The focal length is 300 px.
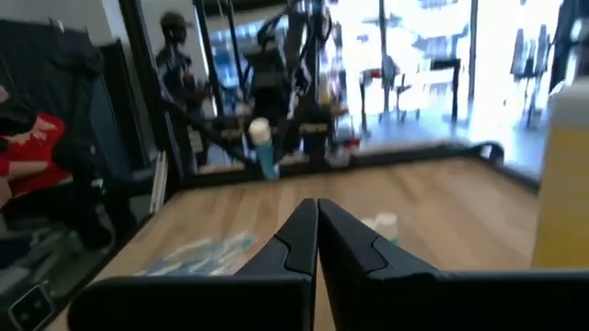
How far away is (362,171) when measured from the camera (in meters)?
0.711

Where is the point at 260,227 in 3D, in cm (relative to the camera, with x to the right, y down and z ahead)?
(-5.7, 11.4, 52.8)

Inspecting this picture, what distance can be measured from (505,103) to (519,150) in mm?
1761

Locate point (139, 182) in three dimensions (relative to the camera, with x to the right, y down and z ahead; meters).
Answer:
(-0.412, 0.053, 0.799)

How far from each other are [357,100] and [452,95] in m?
1.380

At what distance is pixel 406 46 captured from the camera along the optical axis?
4.278m

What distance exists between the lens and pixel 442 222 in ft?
1.521

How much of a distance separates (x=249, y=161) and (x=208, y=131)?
0.123 metres

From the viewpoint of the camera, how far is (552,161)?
26.3 cm

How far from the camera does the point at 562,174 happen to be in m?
0.254

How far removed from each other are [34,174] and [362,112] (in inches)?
154.75

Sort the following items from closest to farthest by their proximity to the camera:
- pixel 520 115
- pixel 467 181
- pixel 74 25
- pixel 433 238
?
pixel 433 238
pixel 467 181
pixel 74 25
pixel 520 115

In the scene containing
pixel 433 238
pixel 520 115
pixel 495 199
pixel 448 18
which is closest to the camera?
pixel 433 238

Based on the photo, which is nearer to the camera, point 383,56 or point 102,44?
point 102,44

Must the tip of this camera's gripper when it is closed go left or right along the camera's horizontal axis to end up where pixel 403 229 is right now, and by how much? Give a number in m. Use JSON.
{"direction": "right", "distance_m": 0.160}

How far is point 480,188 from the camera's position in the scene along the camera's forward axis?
21.77 inches

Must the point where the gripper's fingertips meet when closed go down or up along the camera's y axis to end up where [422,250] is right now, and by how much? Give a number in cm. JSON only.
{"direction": "down", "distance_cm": 10.2}

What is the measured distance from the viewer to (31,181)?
176.4cm

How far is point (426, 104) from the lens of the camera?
4470 mm

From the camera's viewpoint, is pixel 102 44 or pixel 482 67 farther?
pixel 482 67

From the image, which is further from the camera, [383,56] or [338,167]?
[383,56]

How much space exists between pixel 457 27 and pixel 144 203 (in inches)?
188.55

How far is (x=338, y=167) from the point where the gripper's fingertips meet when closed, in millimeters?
632

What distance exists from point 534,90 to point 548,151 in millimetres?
4665

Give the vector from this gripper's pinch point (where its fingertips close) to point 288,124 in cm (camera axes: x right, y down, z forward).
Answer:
(-1.8, -7.7, 35.3)

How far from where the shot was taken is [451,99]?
4.413 meters

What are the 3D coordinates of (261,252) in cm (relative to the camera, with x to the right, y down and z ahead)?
(-0.7, 2.0, 6.7)
